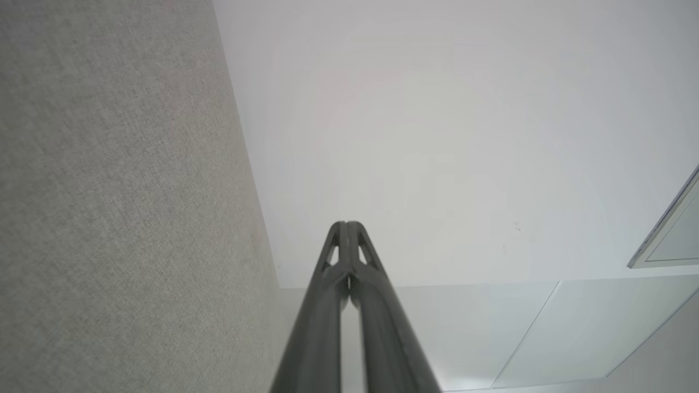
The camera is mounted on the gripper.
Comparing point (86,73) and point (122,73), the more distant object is point (122,73).
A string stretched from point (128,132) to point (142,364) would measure 0.160 meters.
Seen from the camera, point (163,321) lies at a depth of 0.202 meters.
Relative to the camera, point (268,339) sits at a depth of 0.467 meters.
